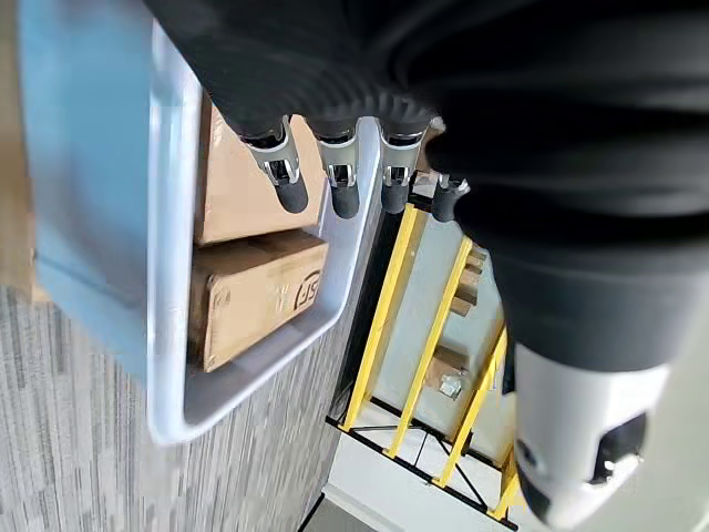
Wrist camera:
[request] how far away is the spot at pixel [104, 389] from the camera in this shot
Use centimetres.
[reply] About 71.9cm
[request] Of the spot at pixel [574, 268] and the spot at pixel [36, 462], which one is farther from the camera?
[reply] The spot at pixel [36, 462]
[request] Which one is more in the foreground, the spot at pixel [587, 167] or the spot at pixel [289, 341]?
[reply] The spot at pixel [587, 167]
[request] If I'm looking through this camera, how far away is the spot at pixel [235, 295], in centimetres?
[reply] About 39.5cm
